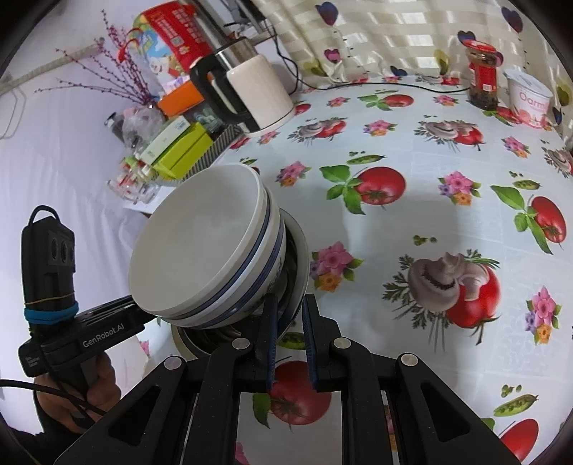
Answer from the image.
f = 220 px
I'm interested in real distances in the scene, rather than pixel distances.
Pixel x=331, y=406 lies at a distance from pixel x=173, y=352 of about 23.2 centimetres.
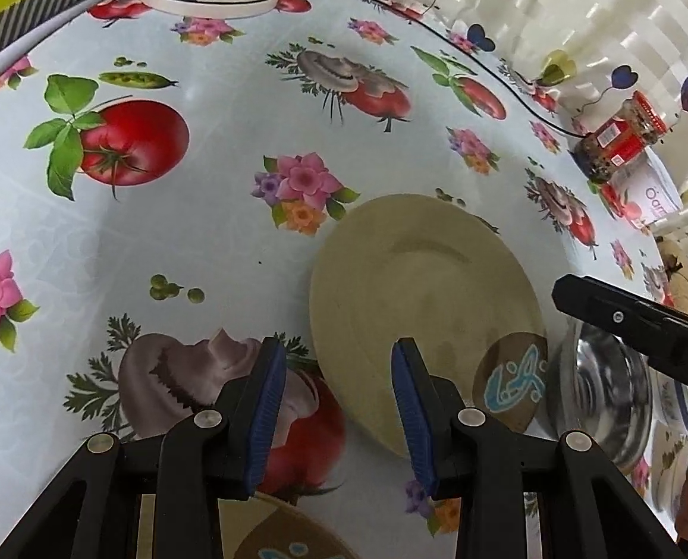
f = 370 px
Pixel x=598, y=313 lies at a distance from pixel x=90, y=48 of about 35.5 centimetres.
